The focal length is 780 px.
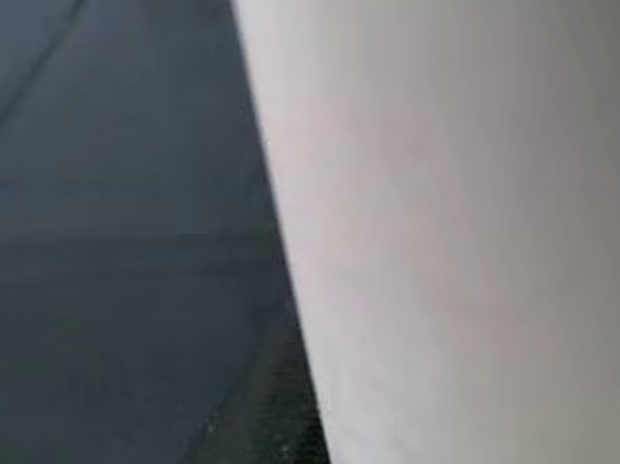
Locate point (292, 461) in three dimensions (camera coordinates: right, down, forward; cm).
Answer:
(-0.1, 1.8, 6.3)

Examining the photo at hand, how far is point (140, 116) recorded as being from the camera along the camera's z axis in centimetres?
28.6

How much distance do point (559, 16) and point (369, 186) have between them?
14 millimetres

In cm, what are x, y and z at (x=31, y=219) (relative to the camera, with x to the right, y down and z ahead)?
(-8.6, -0.4, 26.0)

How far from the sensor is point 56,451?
20.2 cm

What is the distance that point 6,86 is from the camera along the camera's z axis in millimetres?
312

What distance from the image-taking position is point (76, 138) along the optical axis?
0.931ft

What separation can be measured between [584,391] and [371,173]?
0.018m

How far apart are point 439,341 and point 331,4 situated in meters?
0.021

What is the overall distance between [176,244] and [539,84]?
210 millimetres

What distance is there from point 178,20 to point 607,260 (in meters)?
0.303

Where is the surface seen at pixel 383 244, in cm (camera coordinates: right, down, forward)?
(0.4, 0.1, 4.6)

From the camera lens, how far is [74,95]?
11.87 inches

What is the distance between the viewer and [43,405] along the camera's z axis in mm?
212

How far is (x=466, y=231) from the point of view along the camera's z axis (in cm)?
4.2

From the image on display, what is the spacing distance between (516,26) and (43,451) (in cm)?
19.2

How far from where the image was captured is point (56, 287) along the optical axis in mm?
239

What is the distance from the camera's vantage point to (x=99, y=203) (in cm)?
25.9
